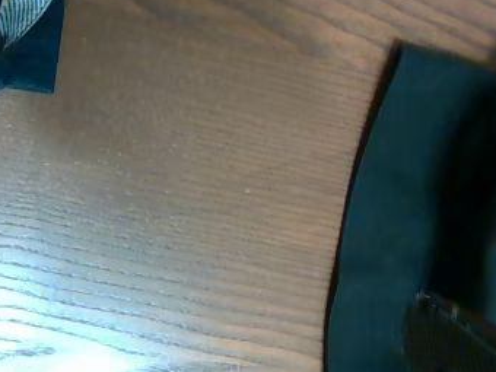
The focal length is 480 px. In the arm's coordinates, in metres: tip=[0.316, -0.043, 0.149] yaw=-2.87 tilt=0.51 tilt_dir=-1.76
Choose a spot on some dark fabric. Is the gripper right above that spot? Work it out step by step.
Dark fabric: at (495, 221)
Going straight down, the gripper lands at: (108, 212)
Offset right in the image ≈ 0.233 m
Offset up in the image ≈ -0.009 m
Image right, in the arm's axes = (cos(yaw), sin(yaw)) = (cos(-2.87), sin(-2.87)) = (-0.963, -0.268)
Image up, in the arm's axes = (-sin(yaw), cos(yaw)) = (0.268, -0.963)
Move = offset right × image right + offset up × image up = 0.233 × (-0.963, -0.268) + (-0.009) × (0.268, -0.963) = (-0.227, -0.054) m
Goal = tip + move = (0.316, -0.043) + (-0.227, -0.054) = (0.089, -0.097) m
Length of the move = √((-0.227)² + (-0.054)²) = 0.233 m
Lined up (within 0.02 m)? 0.233 ≥ 0.02, so no
